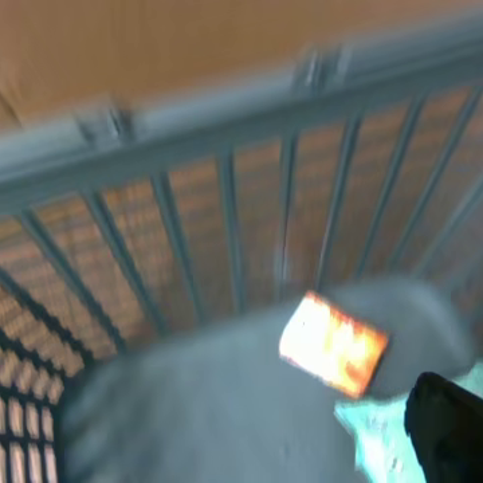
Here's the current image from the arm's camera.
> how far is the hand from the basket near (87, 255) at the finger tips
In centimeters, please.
18.3
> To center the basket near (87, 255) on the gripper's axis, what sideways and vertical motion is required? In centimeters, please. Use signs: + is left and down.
6.6, 5.1
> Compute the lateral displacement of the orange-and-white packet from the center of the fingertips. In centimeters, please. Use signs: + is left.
-11.1
